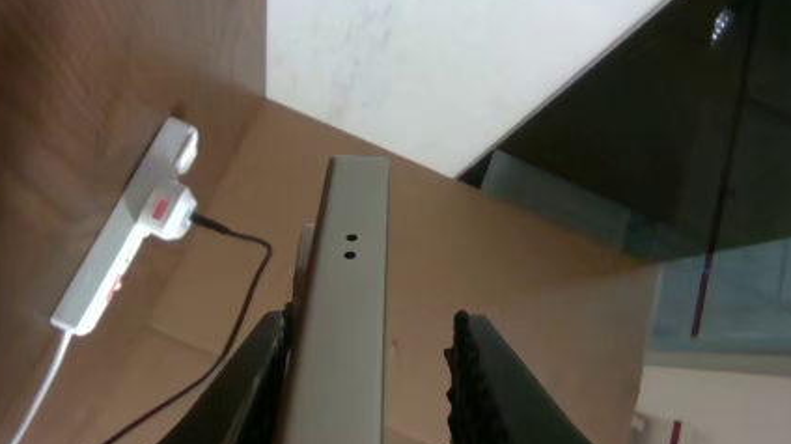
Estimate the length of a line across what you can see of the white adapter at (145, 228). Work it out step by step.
Actual size ~ 20.4 cm
Endpoints: (84, 335), (197, 138)
Size in the image = sqrt((197 - 84)**2 + (335 - 138)**2) = 227 px
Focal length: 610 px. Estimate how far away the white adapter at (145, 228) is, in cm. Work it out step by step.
Depth = focal length * actual size / size in the image = 610 * 20.4 / 227 = 54.8 cm
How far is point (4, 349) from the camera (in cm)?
45.6
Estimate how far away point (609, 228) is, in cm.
107.1
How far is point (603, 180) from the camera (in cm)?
100.0
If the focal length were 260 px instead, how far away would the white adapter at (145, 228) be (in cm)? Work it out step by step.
Depth = focal length * actual size / size in the image = 260 * 20.4 / 227 = 23.4 cm
